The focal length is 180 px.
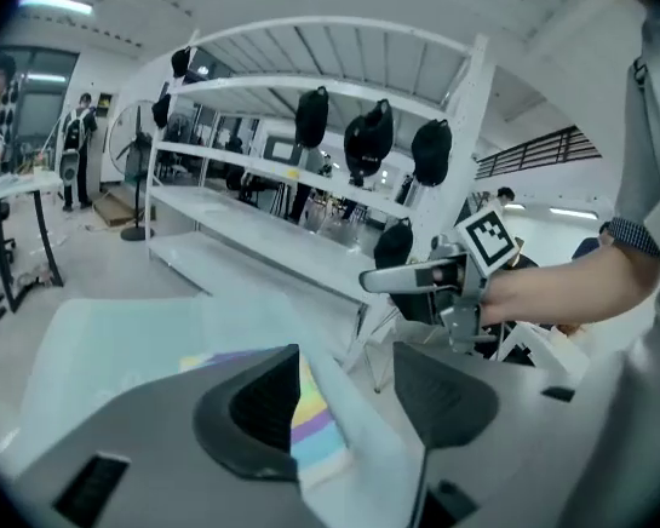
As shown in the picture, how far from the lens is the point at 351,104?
69.9cm

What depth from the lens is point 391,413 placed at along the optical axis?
0.888 m

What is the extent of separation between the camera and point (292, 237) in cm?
118.2

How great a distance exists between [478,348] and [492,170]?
5527 mm

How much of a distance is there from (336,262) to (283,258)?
0.311 metres

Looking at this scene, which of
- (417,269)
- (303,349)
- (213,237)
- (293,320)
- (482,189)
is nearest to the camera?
(417,269)

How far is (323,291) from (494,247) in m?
1.477

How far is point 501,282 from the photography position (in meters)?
0.167

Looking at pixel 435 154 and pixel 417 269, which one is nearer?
pixel 417 269

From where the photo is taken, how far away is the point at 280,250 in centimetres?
95.8

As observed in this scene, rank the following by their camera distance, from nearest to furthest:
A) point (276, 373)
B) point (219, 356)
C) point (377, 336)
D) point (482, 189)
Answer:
point (276, 373)
point (219, 356)
point (377, 336)
point (482, 189)

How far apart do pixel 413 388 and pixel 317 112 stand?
845mm

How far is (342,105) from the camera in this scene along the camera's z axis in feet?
2.453

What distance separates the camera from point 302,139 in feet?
2.270

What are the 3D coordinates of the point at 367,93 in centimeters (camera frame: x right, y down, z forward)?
(14.3, -70.1, 56.8)

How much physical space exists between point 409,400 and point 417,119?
2.966 ft

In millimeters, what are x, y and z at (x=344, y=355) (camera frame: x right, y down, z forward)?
(81, 544, 1015)

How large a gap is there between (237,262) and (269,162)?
1048 millimetres

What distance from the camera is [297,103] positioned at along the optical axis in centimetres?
88.2

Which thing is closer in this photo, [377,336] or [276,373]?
[276,373]

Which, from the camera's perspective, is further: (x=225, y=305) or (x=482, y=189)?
(x=482, y=189)

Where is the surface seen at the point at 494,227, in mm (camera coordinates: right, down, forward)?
(192, -42, 163)

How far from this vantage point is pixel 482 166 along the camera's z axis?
422.1 cm
